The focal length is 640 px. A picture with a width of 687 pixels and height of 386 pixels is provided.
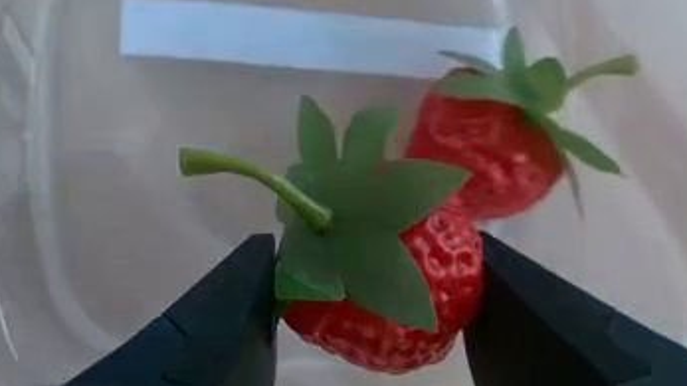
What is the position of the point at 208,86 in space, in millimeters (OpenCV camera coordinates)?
(-30, -24, 139)

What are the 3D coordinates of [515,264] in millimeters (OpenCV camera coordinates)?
(24, 10, 94)

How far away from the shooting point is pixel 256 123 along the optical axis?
0.143 meters

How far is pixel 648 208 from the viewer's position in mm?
164

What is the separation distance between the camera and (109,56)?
0.135 m

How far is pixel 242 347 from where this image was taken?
0.072 metres

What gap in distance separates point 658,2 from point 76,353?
0.160 m

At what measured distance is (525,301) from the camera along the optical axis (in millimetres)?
80

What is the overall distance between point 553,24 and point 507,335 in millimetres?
93

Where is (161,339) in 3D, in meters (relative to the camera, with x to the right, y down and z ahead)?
(-0.020, 0.016, 0.069)

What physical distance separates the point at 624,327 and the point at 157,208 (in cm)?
10.1

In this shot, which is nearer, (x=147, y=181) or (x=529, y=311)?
(x=529, y=311)

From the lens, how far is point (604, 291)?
0.544ft

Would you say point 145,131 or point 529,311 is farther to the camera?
point 145,131

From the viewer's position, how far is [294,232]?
0.098 m

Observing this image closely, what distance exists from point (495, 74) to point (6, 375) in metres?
0.127

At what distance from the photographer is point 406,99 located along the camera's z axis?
5.81 inches

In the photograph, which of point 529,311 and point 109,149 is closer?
point 529,311

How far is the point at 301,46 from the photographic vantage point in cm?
14.2

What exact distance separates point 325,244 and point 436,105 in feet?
0.156

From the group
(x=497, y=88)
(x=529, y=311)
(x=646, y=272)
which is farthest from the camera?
(x=646, y=272)

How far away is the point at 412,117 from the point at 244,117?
38 mm

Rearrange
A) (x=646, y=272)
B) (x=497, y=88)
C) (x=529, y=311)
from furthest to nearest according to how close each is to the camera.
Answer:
1. (x=646, y=272)
2. (x=497, y=88)
3. (x=529, y=311)
